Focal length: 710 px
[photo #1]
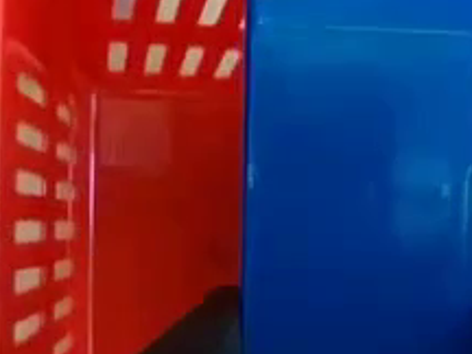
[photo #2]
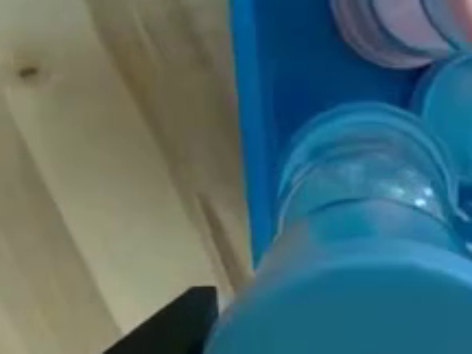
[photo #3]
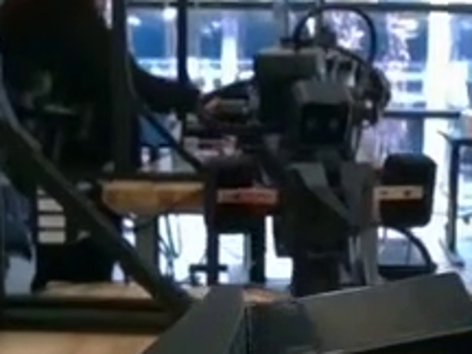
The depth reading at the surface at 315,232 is 521 mm.
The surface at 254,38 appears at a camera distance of 4536 mm.
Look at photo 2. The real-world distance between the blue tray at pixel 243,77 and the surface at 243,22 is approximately 11 mm.
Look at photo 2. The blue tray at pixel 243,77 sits 150 mm from the camera.
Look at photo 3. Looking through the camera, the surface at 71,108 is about 2005 mm away.
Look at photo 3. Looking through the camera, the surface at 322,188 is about 520 mm away.
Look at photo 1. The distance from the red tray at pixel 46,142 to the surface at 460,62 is 65 mm.
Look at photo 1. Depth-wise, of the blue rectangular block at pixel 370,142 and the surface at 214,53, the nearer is the blue rectangular block at pixel 370,142.
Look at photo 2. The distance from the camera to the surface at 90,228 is 217 mm.
